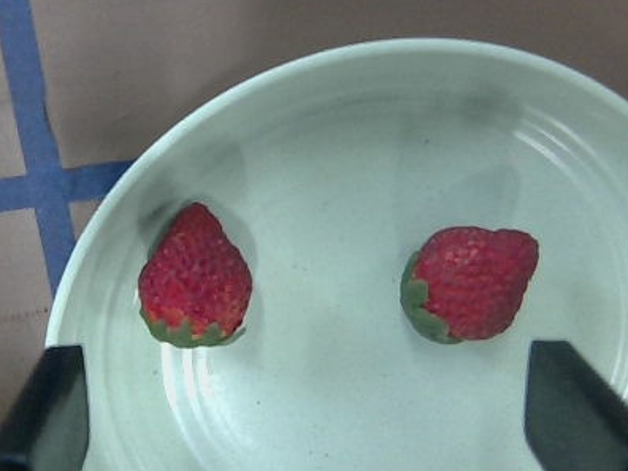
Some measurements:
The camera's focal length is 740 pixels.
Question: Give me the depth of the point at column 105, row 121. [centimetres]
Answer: The point at column 105, row 121 sits about 20.3 centimetres away.

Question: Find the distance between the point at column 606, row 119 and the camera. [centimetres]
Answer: Approximately 20.9 centimetres.

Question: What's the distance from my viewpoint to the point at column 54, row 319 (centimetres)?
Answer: Close to 19.1 centimetres.

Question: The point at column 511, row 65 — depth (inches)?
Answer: 7.7 inches from the camera.

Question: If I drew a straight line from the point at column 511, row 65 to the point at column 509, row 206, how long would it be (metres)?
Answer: Looks like 0.045 metres.

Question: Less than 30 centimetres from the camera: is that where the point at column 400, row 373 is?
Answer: Yes

